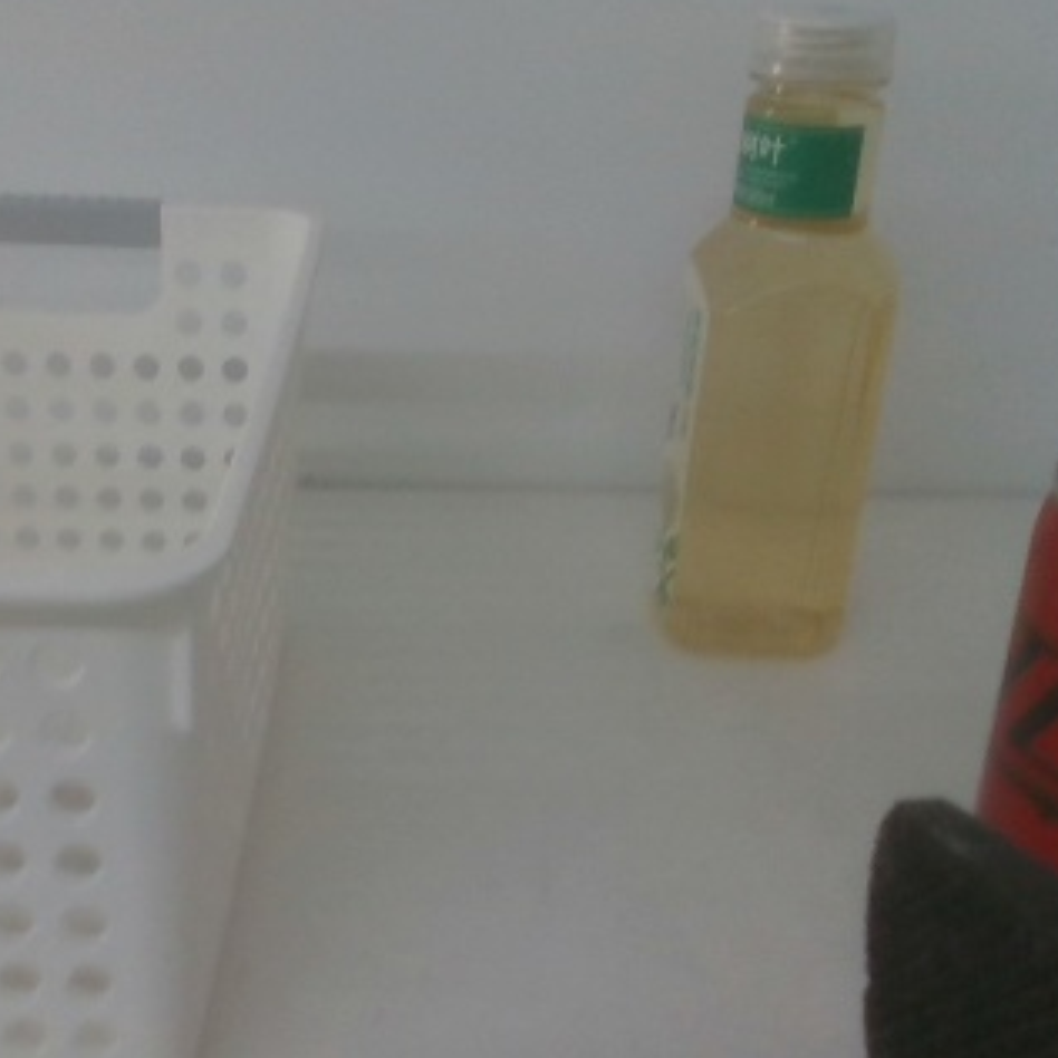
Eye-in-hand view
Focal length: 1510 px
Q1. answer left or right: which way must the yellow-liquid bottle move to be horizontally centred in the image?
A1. left

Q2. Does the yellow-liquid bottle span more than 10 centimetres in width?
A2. no

